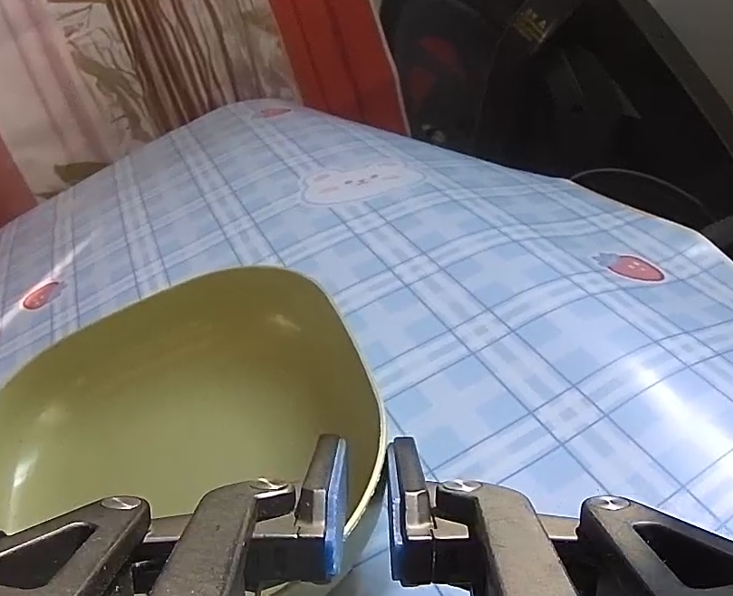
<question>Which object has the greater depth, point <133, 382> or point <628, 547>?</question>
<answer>point <133, 382></answer>
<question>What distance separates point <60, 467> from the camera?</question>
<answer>approximately 202mm</answer>
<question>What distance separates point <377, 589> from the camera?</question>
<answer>approximately 162mm</answer>
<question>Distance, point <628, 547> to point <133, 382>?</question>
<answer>approximately 184mm</answer>
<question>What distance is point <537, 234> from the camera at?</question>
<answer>approximately 285mm</answer>
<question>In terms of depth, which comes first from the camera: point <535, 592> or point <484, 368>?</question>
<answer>point <535, 592></answer>
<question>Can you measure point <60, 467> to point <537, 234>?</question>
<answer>approximately 211mm</answer>
